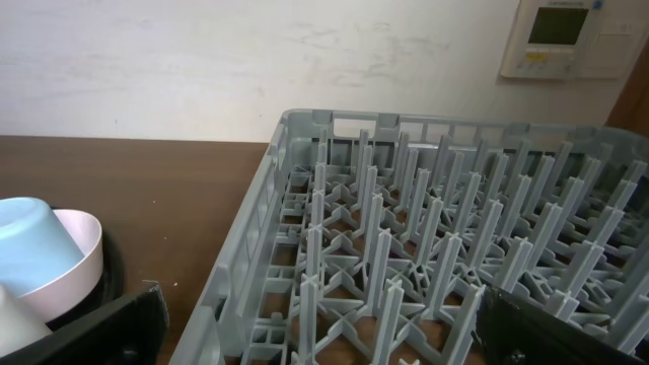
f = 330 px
If the robot's rightward approach in the camera view was meant to end in line with the light blue cup, which error did it make, stopped short or overshot?

overshot

Swiping the light blue cup away from the gripper: left or right, from the camera's view?

left

